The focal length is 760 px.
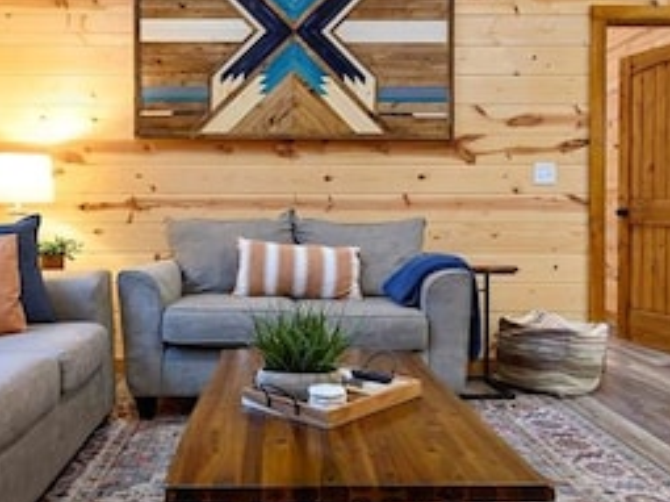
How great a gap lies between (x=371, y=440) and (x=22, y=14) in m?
3.47

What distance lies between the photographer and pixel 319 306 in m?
3.49

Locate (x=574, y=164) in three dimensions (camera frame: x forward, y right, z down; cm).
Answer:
(433, 132, -50)

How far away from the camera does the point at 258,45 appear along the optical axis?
4129 millimetres

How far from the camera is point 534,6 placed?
4.28 meters

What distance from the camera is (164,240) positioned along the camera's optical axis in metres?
4.20

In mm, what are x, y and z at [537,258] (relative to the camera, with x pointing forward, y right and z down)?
(4342, 1119, 34)

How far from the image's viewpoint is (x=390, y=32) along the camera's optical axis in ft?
13.7

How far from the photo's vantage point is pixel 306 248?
12.3 feet

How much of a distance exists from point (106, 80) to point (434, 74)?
6.03 feet

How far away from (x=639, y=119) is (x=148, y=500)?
4.37 m

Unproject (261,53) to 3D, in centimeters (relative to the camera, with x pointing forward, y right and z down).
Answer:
(413, -42, -110)

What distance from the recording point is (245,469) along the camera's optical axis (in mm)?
1486

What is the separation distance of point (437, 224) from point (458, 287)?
0.95 meters

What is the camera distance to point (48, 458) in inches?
90.2

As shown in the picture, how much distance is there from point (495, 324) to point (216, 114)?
1.98 m

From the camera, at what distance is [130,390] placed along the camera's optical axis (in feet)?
11.1

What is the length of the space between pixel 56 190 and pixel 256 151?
115cm
